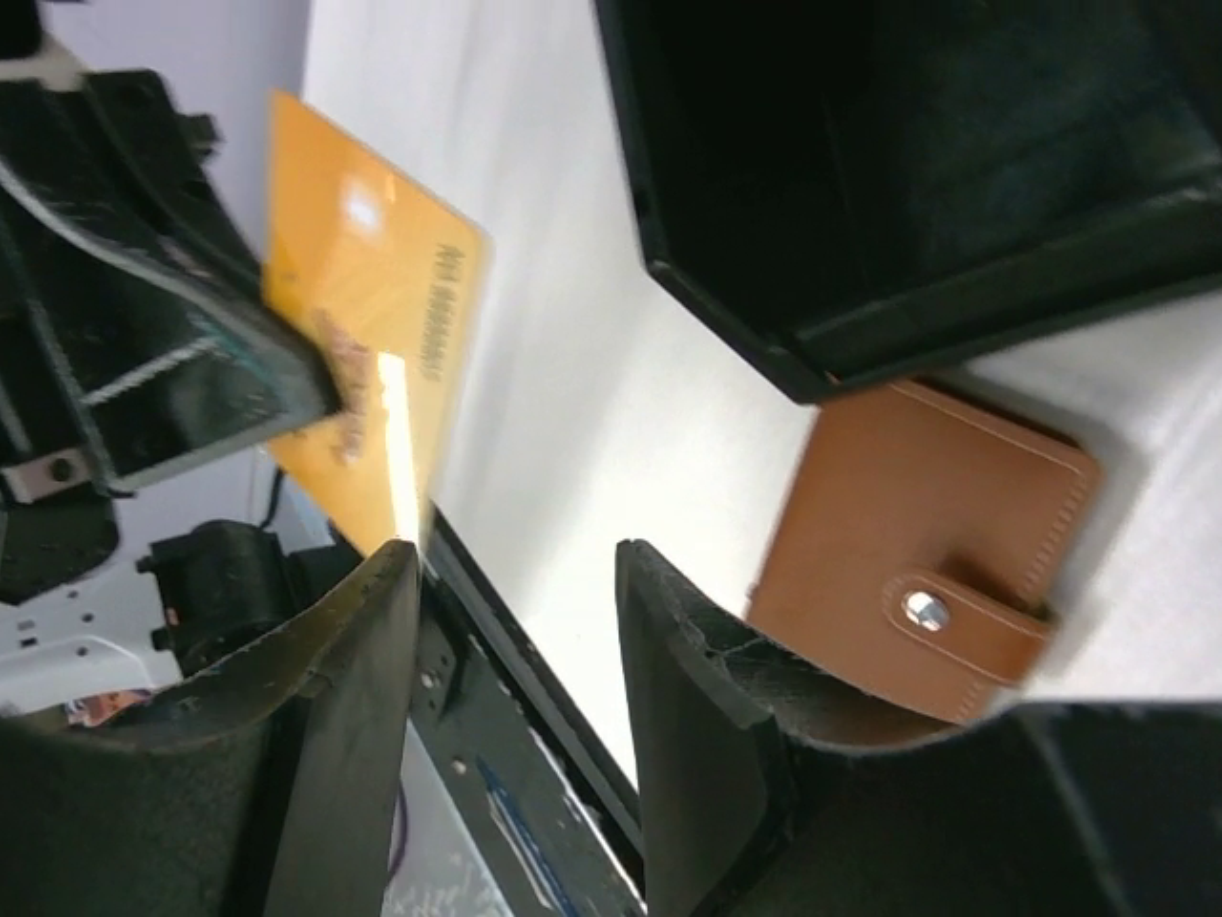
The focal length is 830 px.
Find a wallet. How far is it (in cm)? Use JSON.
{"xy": [940, 491], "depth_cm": 22.1}
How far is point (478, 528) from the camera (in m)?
0.462
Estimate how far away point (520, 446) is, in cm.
41.6
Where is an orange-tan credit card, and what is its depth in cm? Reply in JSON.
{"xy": [373, 276], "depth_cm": 14.0}
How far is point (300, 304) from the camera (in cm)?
16.0
